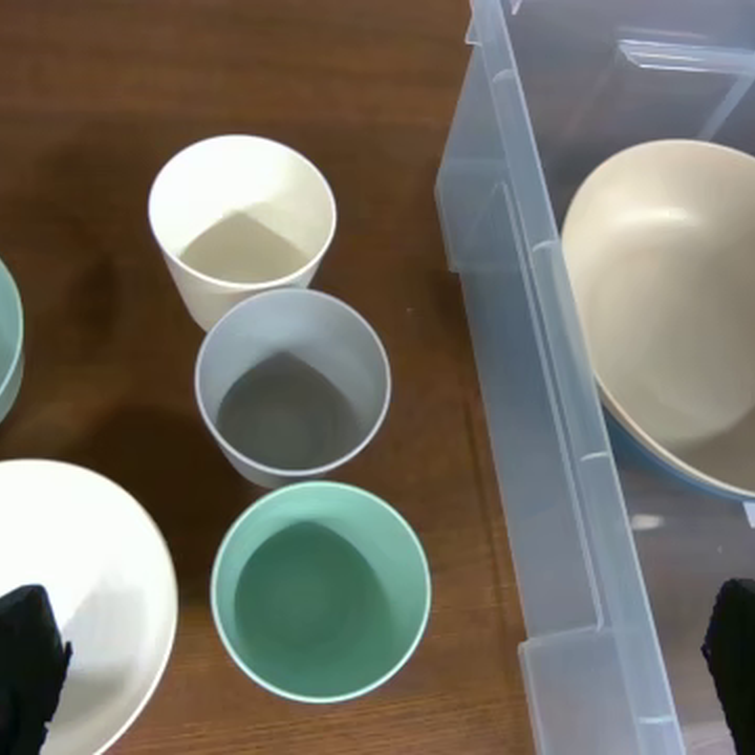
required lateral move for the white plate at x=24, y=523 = left
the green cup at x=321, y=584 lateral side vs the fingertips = left
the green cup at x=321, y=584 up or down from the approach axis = down
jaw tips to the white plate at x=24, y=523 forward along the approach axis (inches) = 6.3
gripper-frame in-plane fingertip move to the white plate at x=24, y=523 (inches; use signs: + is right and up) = [-6.2, -4.3]
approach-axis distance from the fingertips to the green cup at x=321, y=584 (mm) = 172
